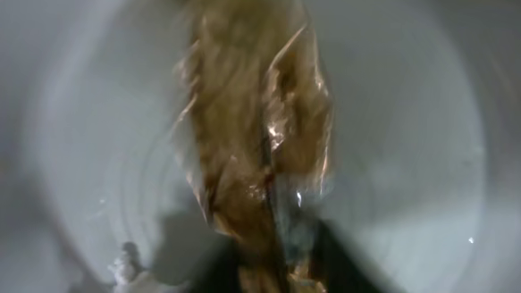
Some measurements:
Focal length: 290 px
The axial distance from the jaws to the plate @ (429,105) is 14 mm.
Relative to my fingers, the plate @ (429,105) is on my right.
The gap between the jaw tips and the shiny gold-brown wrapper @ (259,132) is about 35 mm.
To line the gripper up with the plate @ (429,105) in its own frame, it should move 45 mm to the right and 40 mm up.
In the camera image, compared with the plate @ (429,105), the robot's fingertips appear lower.
